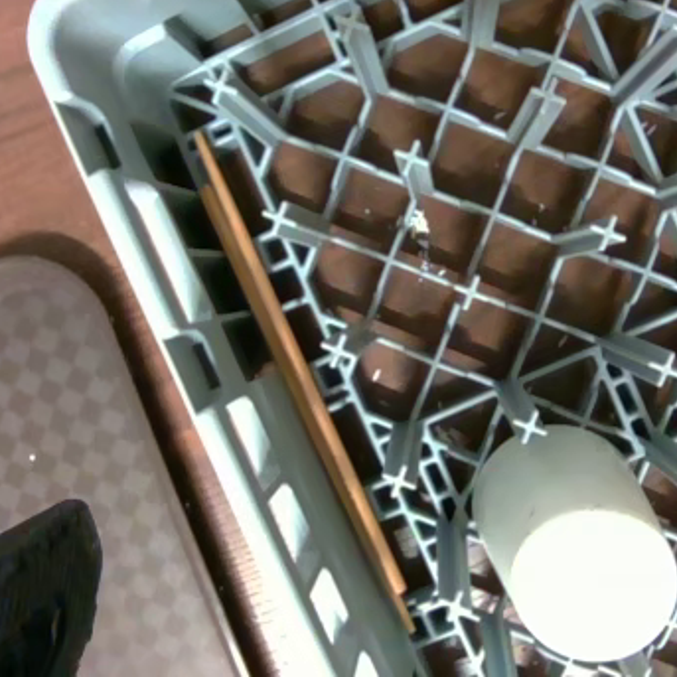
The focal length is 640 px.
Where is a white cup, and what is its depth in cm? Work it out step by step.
Location: (581, 557)
Edge pixels: (503, 581), (650, 508)
Size in the image = sqrt((650 - 503)**2 + (581 - 508)**2) = 164 px
Physical size ~ 5.9 cm
Depth = focal length * physical size / size in the image = 640 * 5.9 / 164 = 23.0 cm
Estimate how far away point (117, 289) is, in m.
0.338
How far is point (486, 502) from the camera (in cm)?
27.8
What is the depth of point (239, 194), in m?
0.320
